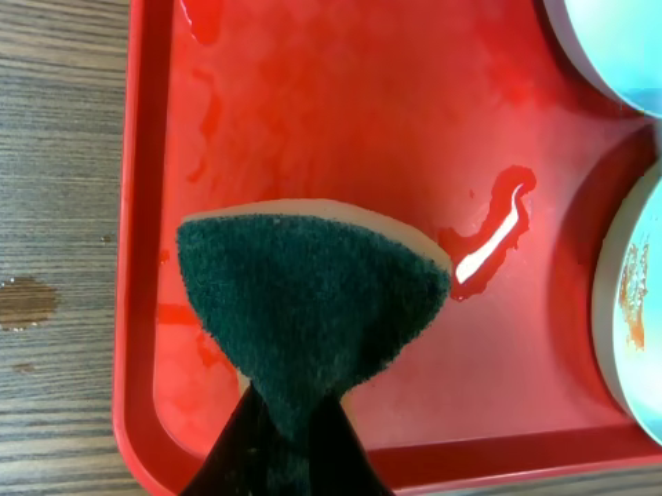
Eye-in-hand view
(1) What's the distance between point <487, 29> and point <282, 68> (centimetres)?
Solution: 9.9 centimeters
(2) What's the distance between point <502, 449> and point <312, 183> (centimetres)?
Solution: 16.4 centimeters
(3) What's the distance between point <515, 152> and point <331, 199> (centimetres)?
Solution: 9.6 centimeters
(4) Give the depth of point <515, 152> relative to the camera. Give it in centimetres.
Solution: 22.1 centimeters
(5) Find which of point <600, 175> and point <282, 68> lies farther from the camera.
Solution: Point <600, 175>
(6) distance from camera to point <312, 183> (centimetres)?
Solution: 18.6 centimeters
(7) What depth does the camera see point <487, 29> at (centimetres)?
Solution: 20.9 centimeters
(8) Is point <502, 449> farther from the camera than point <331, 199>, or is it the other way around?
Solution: Point <502, 449>
